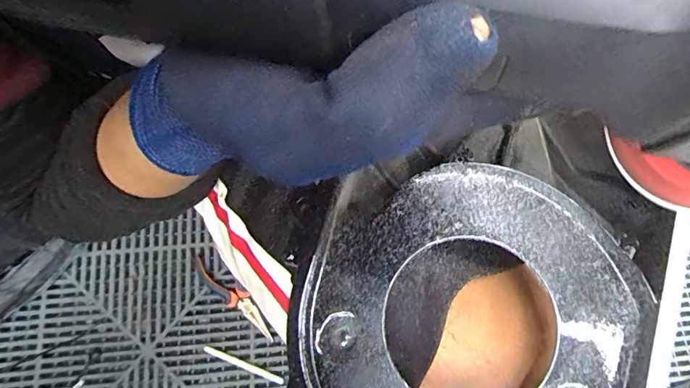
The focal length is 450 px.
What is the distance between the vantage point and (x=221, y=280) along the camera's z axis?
65.7 centimetres

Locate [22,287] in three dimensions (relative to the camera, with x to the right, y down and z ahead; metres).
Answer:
(-0.403, 0.120, 0.631)

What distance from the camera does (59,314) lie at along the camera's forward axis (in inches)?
25.58

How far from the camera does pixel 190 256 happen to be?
0.673 meters

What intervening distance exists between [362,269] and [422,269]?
3.9cm

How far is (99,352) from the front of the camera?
64.1cm

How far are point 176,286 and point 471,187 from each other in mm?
564

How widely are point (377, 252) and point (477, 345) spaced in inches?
2.59

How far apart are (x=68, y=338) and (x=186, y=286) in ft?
0.513

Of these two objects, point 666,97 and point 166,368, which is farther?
point 166,368

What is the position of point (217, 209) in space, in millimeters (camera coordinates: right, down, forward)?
(-78, 10, 300)

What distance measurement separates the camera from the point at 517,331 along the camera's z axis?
0.206 m

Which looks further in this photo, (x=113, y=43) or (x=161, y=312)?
(x=161, y=312)

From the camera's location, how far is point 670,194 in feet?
0.550

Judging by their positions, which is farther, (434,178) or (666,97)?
(434,178)

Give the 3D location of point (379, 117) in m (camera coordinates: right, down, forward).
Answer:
(0.008, -0.017, 0.104)

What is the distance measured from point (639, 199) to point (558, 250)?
0.052m

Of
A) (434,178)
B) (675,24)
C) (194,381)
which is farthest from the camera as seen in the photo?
(194,381)

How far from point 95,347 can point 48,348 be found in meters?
0.056

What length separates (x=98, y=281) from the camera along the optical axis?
2.188 feet

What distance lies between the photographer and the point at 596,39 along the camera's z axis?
9.6cm

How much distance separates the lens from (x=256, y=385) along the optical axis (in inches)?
24.55

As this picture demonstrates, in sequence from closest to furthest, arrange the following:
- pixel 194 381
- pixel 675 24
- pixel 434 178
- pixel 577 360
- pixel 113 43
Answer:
pixel 675 24, pixel 577 360, pixel 434 178, pixel 113 43, pixel 194 381
